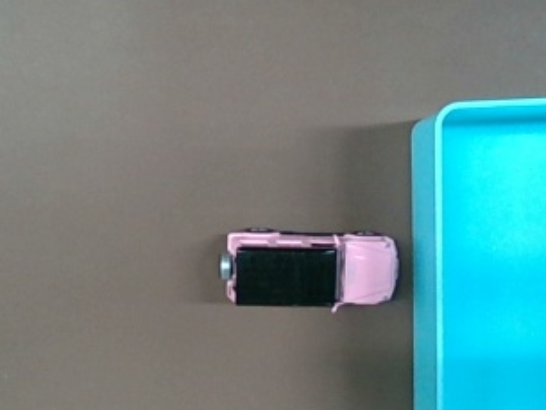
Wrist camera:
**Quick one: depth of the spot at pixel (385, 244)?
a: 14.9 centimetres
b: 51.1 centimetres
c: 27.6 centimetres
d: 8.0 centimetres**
b

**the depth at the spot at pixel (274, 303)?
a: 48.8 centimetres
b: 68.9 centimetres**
a

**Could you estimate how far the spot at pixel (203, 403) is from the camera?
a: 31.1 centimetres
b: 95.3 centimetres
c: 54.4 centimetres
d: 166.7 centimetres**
c

